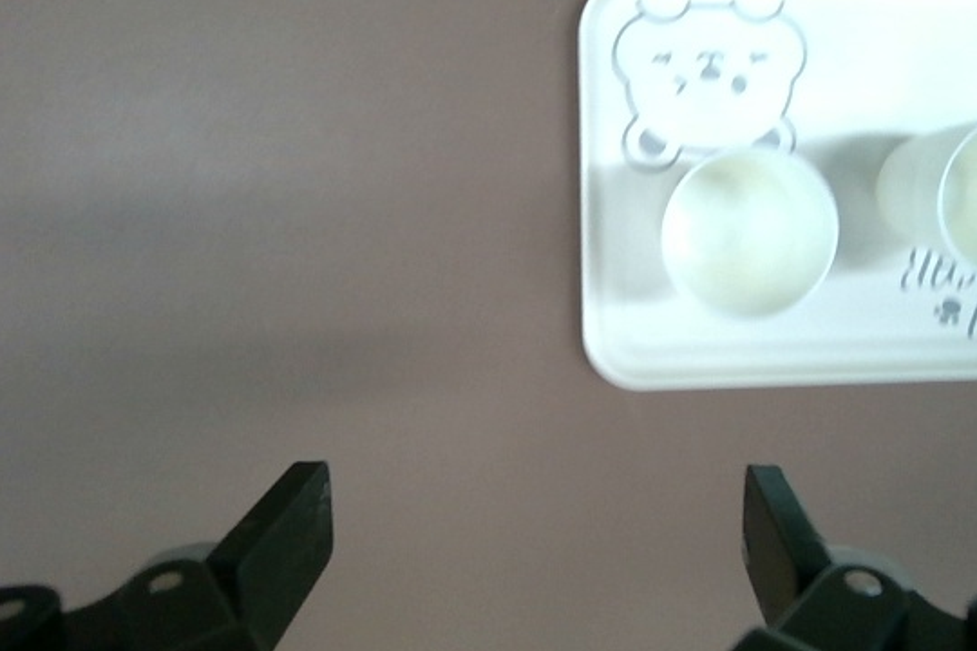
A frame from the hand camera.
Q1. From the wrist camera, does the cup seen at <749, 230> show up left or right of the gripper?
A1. Confirmed: right.

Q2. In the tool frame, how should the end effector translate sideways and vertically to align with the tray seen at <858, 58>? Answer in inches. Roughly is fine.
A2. Go 6 in right and 5 in up.

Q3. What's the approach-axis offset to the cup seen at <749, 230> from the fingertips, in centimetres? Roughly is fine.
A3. 22 cm in the pointing direction.

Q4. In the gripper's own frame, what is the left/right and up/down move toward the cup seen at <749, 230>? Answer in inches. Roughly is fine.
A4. Go 4 in right and 2 in up.

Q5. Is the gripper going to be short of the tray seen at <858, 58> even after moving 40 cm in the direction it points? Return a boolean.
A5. False

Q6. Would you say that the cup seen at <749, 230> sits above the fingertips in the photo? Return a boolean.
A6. True.

